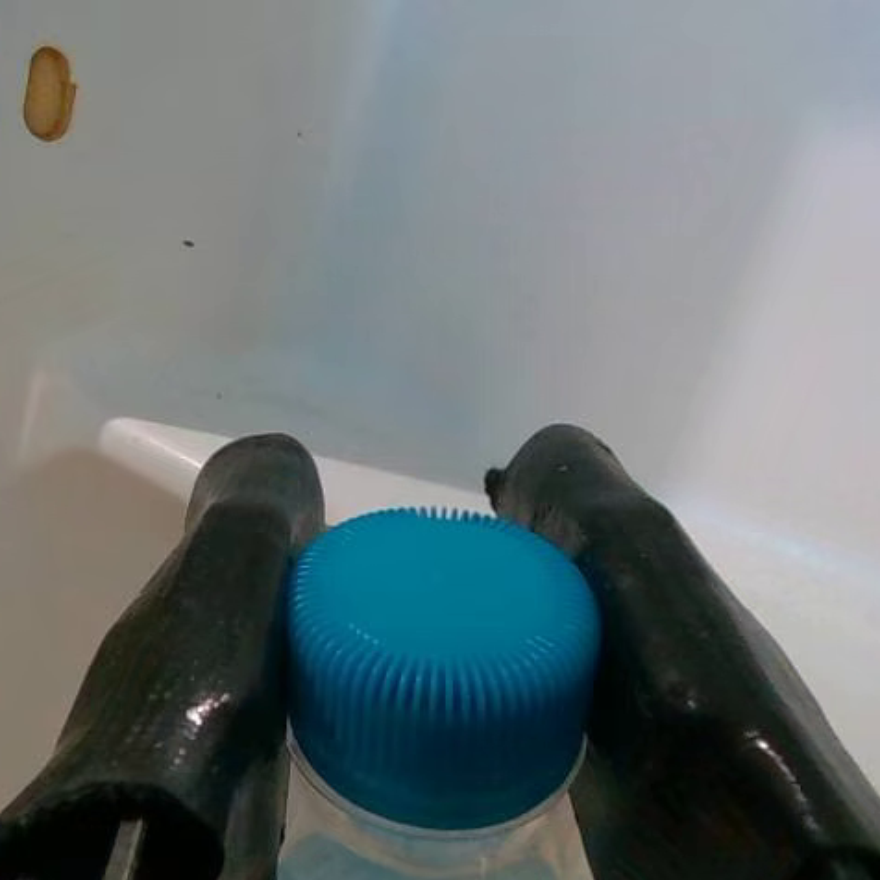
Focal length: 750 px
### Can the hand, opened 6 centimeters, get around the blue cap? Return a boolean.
True

